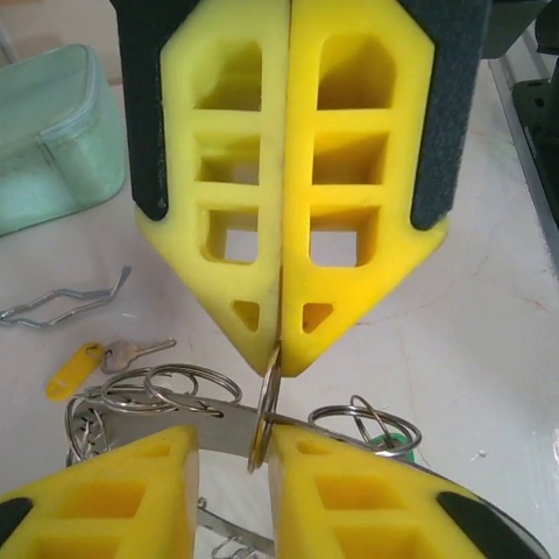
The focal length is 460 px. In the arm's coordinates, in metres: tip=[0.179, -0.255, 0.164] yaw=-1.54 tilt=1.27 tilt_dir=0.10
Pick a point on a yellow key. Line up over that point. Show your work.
Yellow key: pixel (73, 370)
Going straight down, the gripper lands: below the picture
Gap right in the picture ≈ -0.145 m
Gap up in the picture ≈ 0.141 m
Picture right, in the arm's axes = (cos(yaw), sin(yaw)) = (cos(-1.54), sin(-1.54)) = (0.031, -1.000)
Picture up, in the arm's axes = (-sin(yaw), cos(yaw)) = (1.000, 0.031)
Move = gap right · picture right + gap up · picture up = -0.145 · (0.031, -1.000) + 0.141 · (1.000, 0.031) = (0.137, 0.149) m
Target = tip + move = (0.179, -0.255) + (0.137, 0.149) = (0.316, -0.106) m
Length of the move = √(0.137² + 0.149²) = 0.202 m
Lined up already (within 0.02 m)? 0.202 ≥ 0.02, so no
